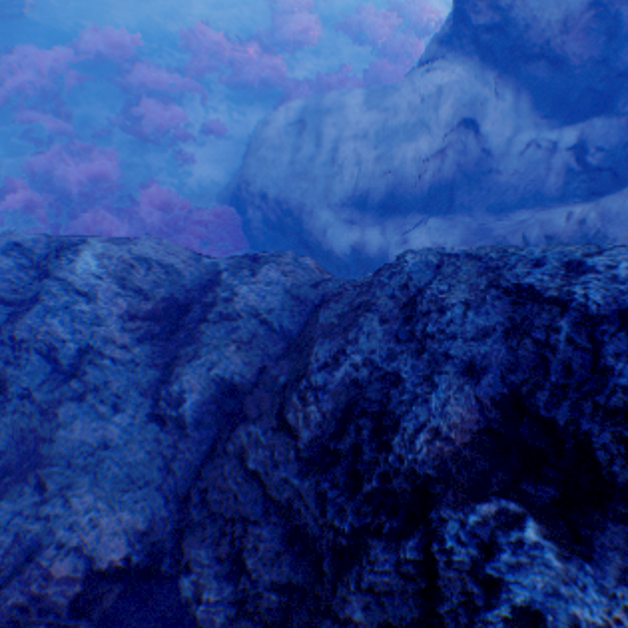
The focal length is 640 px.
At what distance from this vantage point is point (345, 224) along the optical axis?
9.10 meters

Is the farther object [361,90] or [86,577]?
[361,90]

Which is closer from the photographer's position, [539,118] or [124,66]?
[539,118]

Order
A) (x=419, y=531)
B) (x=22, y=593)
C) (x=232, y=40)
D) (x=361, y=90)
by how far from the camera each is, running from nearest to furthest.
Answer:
(x=419, y=531), (x=22, y=593), (x=361, y=90), (x=232, y=40)

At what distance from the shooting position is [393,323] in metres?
3.34

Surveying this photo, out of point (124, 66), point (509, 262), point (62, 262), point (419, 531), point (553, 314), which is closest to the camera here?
point (419, 531)

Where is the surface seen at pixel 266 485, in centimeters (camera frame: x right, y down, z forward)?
(-21, 86, 337)

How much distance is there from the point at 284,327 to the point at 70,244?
2136 millimetres

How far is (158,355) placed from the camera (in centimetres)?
483

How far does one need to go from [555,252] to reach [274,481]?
1839 mm

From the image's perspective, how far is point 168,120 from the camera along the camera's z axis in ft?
44.0

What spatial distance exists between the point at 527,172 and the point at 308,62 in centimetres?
908

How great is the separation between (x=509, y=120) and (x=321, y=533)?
7.45 m

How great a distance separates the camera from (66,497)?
415 cm

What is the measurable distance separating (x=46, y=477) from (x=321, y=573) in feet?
7.32

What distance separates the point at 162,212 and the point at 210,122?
3086mm

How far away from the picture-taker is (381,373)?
10.4 ft

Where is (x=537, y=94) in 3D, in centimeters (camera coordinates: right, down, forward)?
(333, -327, 890)

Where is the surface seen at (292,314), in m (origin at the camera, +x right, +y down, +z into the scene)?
(-0.12, -0.01, 4.66)

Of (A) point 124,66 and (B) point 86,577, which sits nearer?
(B) point 86,577

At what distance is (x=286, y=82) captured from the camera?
48.0 ft

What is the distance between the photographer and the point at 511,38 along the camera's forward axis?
8.56m

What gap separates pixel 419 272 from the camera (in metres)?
3.50
